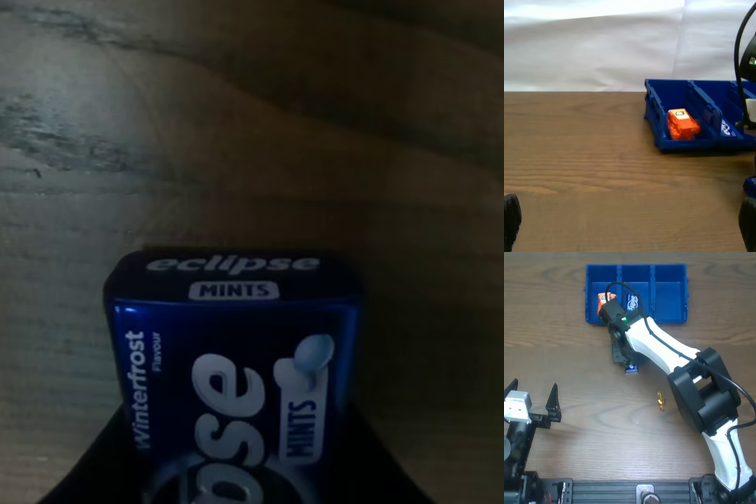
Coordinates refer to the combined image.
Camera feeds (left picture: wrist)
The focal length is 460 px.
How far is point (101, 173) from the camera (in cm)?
7.9
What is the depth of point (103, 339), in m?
0.089
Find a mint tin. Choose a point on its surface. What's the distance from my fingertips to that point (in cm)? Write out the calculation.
Where the fingertips would meet: pixel (248, 397), depth ≈ 9.9 cm
Mint tin: pixel (236, 379), depth ≈ 6.5 cm
Forward = object depth − fingertip depth = 6.5 − 9.9 = -3.4 cm
Right of the fingertips ≈ -0.2 cm
Down from the fingertips ≈ -1.3 cm
Total distance = √(forward² + right² + down²) = √((-3.4)² + (-0.2)² + (-1.3)²) = 3.6 cm
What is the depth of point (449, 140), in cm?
7.8
